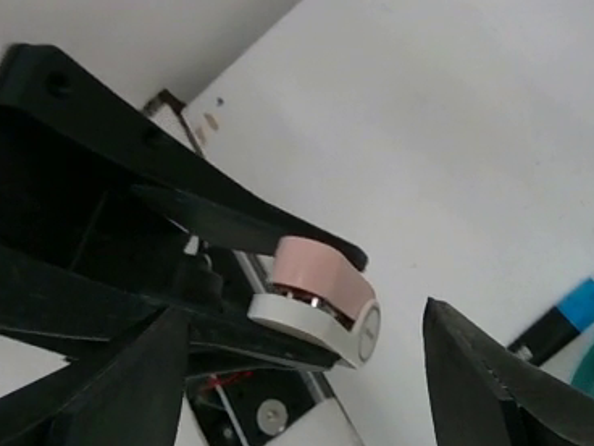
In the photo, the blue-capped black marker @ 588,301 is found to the right of the gripper.
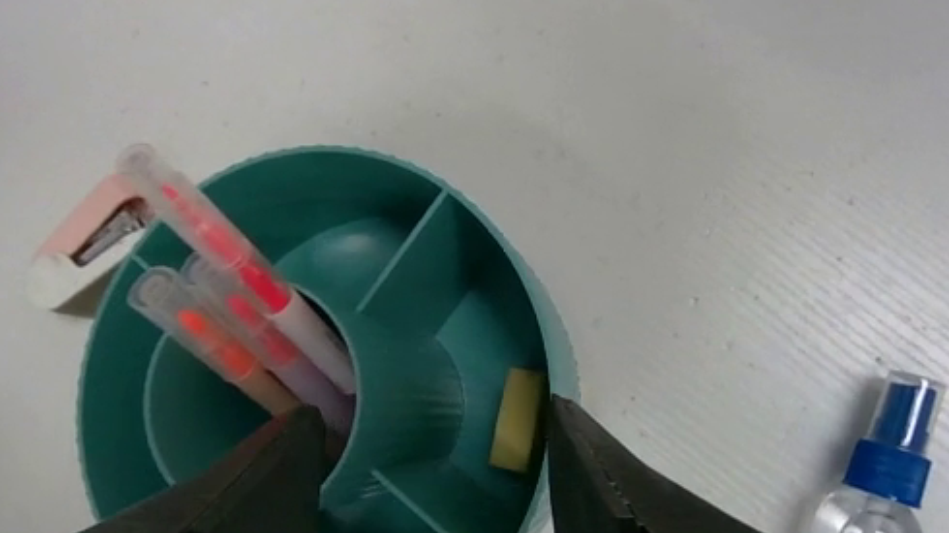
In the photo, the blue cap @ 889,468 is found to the right of the gripper.
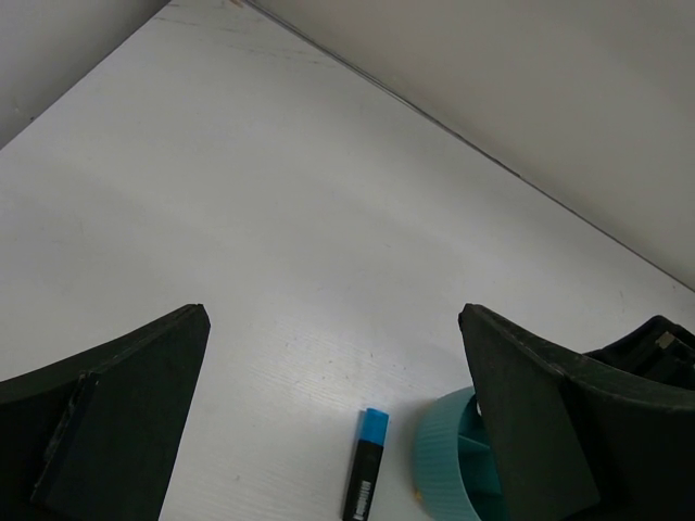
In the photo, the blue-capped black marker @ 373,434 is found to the right of the gripper.
